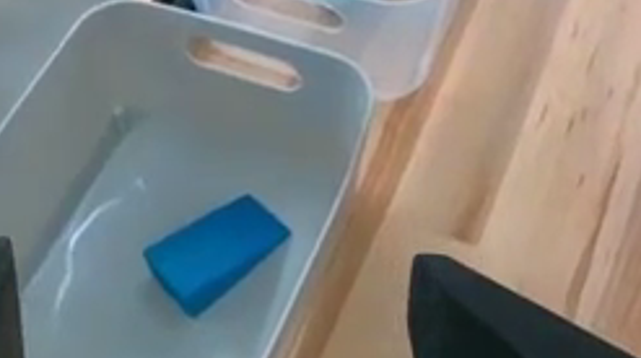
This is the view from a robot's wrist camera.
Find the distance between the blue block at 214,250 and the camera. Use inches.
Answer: It's about 14.6 inches away.
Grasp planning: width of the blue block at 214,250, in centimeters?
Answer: About 3.3 centimeters, judging by the image.
